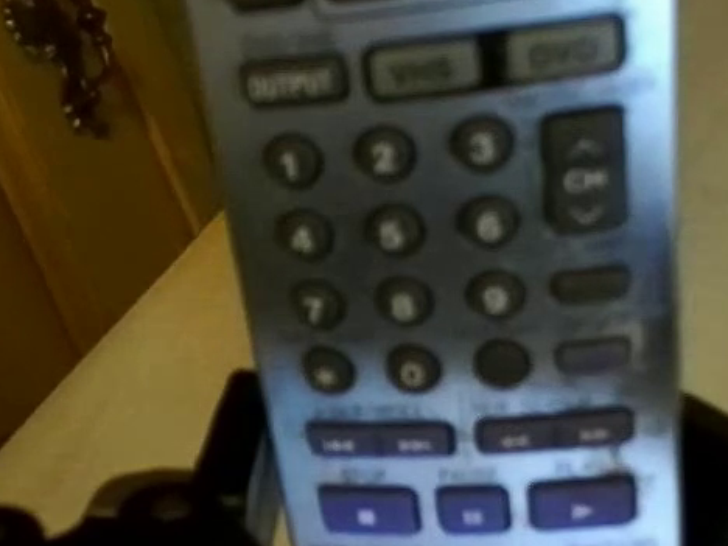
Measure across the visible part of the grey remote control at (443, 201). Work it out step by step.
True size ≈ 5.1 cm
Endpoints: (226, 205), (676, 198)
Size in the image = √((676 − 226)² + (205 − 198)²) = 450 px
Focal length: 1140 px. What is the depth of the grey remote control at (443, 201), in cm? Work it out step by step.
Depth = focal length × true size ÷ size in the image = 1140 × 5.1 ÷ 450 = 12.9 cm
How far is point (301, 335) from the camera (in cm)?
14.1
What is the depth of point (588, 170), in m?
0.12
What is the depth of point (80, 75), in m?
0.54
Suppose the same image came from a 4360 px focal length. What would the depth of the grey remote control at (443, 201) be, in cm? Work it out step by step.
Depth = focal length × true size ÷ size in the image = 4360 × 5.1 ÷ 450 = 49.4 cm
